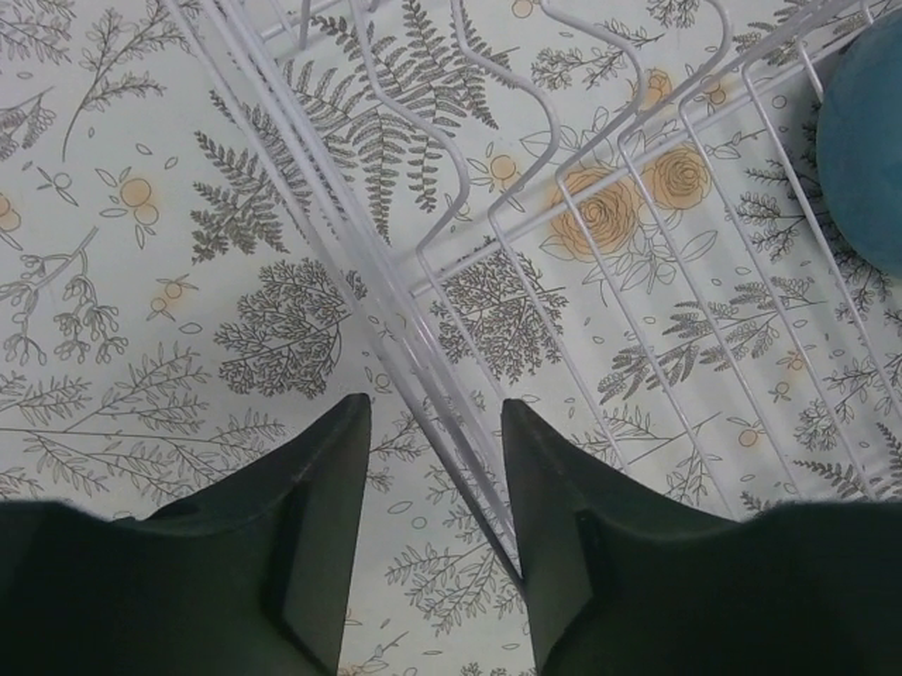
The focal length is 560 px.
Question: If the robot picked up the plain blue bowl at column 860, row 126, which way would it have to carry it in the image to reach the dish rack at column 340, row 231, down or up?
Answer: down

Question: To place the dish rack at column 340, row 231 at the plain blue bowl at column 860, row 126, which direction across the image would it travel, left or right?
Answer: right

